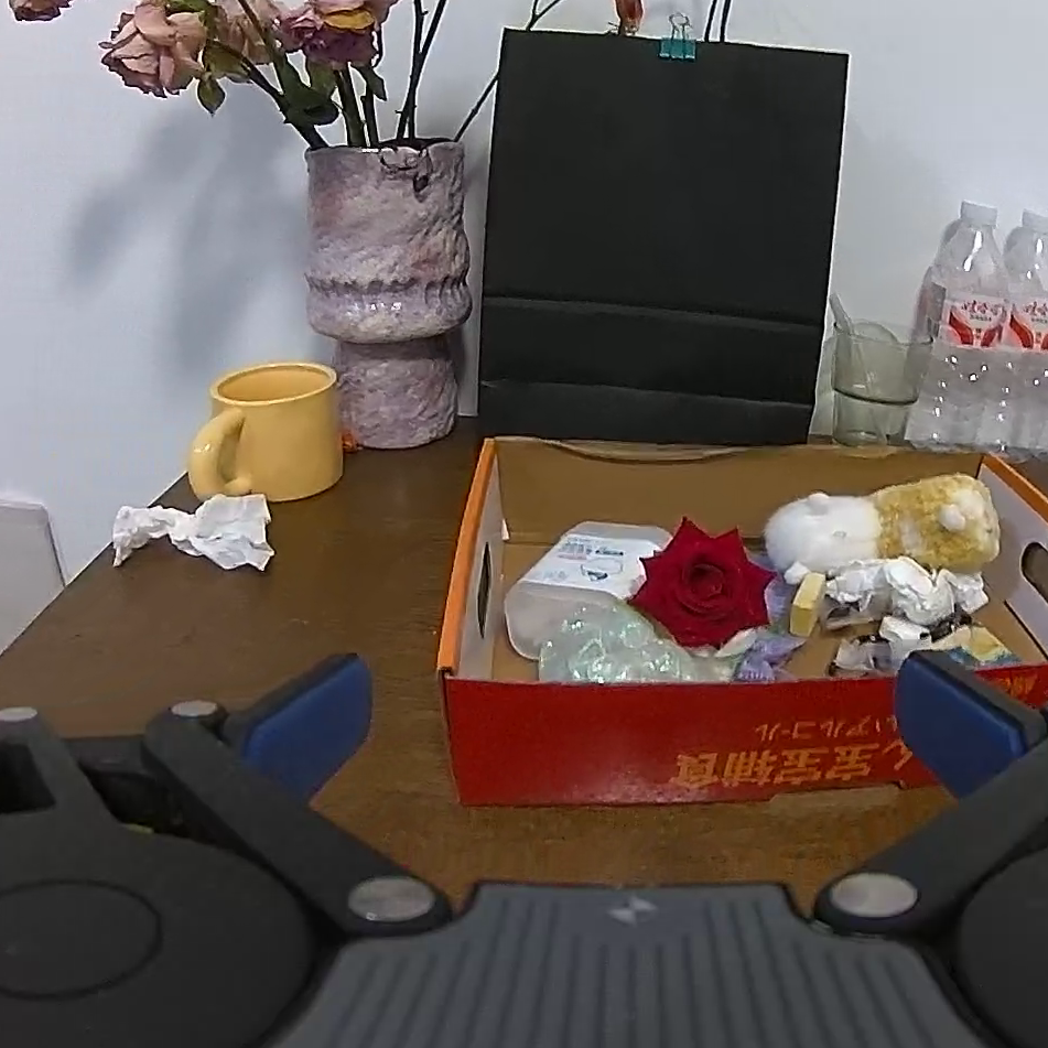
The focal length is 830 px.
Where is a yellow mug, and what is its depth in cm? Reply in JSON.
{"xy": [274, 417], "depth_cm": 52.2}
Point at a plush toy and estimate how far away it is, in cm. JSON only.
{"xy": [942, 520], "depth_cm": 41.1}
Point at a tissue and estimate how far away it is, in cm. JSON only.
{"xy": [226, 531], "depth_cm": 47.5}
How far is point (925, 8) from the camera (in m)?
0.600
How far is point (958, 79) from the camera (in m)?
0.623
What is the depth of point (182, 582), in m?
0.441
